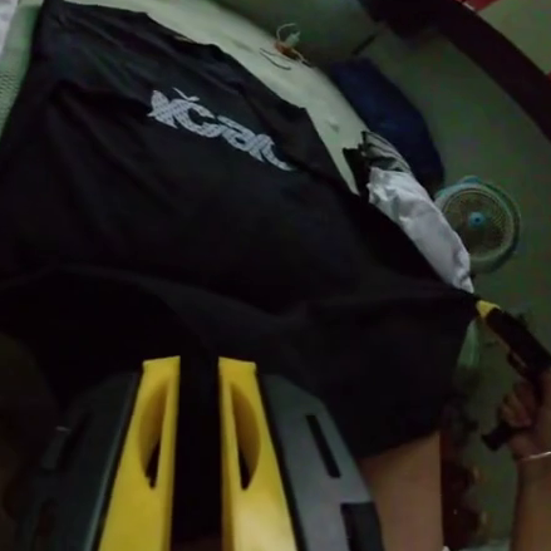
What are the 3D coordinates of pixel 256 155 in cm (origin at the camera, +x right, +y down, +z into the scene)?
(-2.8, -22.3, 65.2)

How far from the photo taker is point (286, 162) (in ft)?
2.354

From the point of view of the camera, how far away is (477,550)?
1166 mm

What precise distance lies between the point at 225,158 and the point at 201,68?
311mm

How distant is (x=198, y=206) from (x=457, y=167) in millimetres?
1873

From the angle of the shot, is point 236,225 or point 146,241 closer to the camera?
point 146,241

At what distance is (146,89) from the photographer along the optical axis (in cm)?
52.0

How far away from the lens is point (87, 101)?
411mm

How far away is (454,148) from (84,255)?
209.7 centimetres

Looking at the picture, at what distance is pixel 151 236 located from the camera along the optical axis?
37.7cm

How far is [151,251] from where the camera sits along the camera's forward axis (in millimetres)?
368

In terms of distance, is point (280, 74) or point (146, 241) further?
point (280, 74)

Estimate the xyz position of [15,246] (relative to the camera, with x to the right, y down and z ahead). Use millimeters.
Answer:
(-228, -41, 266)

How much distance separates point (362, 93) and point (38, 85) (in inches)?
82.65

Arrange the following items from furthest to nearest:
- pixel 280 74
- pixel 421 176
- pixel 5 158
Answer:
pixel 421 176
pixel 280 74
pixel 5 158

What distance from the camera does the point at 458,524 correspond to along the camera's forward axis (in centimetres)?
129.1

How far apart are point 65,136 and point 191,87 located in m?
0.348

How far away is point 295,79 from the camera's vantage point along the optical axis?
1.380 metres

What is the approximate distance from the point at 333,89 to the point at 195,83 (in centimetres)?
155.4

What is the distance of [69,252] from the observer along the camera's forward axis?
302 mm

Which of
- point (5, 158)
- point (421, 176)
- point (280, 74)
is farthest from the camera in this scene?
point (421, 176)

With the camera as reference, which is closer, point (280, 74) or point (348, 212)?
point (348, 212)

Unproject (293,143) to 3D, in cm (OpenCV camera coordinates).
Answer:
(4.5, -29.1, 78.0)
